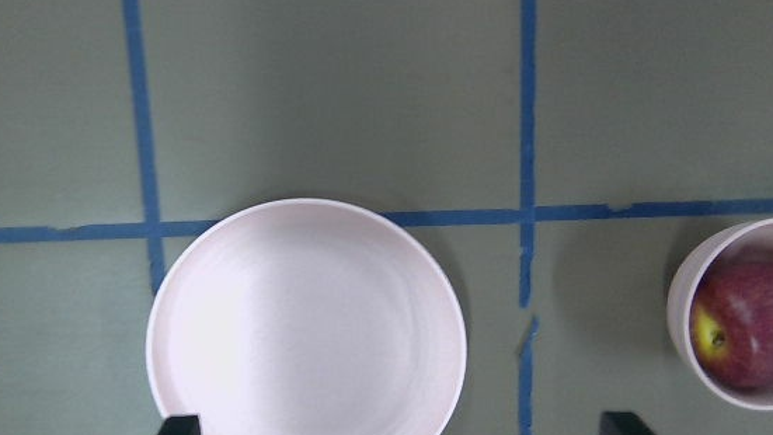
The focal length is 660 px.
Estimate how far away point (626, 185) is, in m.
0.429
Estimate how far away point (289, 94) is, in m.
0.404
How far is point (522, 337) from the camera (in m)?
0.443
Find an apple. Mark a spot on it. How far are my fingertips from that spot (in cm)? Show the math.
Where the fingertips would meet: pixel (398, 432), depth ≈ 15.9 cm
Apple: pixel (740, 303), depth ≈ 38.5 cm
Ahead = object depth - fingertip depth = 38.5 - 15.9 = 22.6 cm
Right of the fingertips ≈ 21.7 cm
Down from the fingertips ≈ -2.0 cm
Distance = sqrt(ahead^2 + right^2 + down^2) = sqrt(22.6^2 + 21.7^2 + (-2.0)^2) = 31.4 cm
